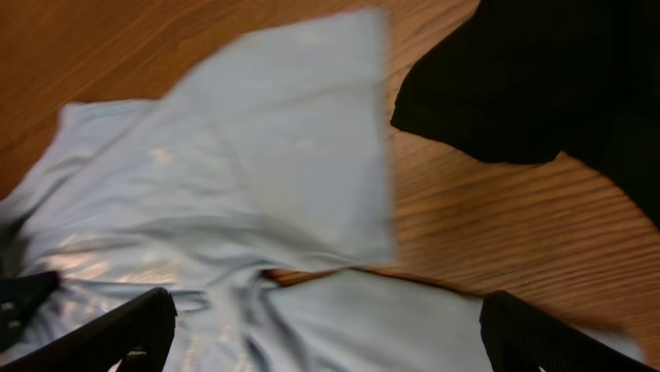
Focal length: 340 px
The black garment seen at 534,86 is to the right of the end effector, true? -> Yep.
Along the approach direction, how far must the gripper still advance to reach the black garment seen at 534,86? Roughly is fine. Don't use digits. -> Fifteen centimetres.
